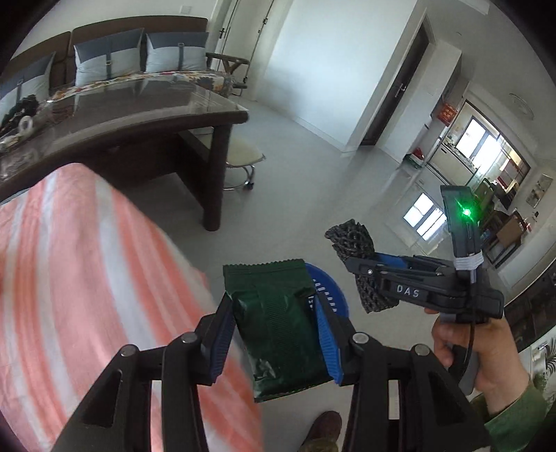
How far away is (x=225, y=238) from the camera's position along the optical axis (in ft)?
2.747

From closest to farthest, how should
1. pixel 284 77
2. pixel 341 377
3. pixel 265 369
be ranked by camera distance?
pixel 341 377
pixel 265 369
pixel 284 77

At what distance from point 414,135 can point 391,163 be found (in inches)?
26.53

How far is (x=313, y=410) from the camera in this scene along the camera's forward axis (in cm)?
51.2

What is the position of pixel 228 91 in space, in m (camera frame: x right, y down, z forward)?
(-0.348, -1.124, 1.307)

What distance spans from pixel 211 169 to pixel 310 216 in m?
0.611

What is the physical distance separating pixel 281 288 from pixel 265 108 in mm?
2678

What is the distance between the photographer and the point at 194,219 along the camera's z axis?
846mm

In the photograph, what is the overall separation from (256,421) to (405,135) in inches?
135.08

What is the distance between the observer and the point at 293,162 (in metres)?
1.451

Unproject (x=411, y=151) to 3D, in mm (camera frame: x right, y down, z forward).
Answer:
(2269, -1469, 2756)

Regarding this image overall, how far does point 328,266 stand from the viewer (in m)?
0.917

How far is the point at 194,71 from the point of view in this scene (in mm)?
1211

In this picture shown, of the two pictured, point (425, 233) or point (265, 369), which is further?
point (425, 233)

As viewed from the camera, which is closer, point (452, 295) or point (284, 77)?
point (452, 295)

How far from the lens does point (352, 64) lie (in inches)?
55.75

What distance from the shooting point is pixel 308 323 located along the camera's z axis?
10.9cm

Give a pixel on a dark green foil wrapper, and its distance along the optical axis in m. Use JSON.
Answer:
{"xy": [278, 323], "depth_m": 0.107}
